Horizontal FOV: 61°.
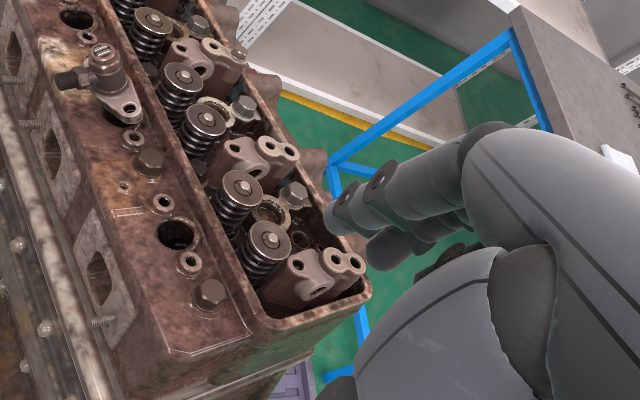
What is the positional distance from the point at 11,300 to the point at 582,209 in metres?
0.550

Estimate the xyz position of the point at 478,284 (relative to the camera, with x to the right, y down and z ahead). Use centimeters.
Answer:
(2.5, 1.3, 8.5)

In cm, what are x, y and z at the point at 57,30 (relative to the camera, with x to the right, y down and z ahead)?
(-23.1, -14.9, 47.9)

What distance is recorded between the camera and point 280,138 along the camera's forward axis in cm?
53.8

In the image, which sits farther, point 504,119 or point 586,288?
point 504,119

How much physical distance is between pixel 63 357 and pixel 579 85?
1.029 m

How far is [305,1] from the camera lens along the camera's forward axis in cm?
202.4

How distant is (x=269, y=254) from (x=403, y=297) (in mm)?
315

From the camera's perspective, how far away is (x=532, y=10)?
1583mm

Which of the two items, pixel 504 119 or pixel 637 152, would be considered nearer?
pixel 637 152

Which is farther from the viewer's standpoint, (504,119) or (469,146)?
(504,119)

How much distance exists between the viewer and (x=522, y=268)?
8.4 cm

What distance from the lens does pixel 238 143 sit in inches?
18.51

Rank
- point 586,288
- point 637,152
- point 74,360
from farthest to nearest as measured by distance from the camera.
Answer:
1. point 637,152
2. point 74,360
3. point 586,288

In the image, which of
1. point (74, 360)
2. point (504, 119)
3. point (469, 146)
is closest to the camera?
point (469, 146)

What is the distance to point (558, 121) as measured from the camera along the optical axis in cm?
96.3

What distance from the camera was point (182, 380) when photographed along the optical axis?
15.83 inches

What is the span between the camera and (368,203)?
0.174m

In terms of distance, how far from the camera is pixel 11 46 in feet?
1.677

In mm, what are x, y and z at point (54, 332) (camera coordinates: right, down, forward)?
(-222, 111, 457)

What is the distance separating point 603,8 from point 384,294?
6.392 feet

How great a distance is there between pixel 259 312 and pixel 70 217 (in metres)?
0.183

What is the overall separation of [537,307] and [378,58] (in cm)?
211.1
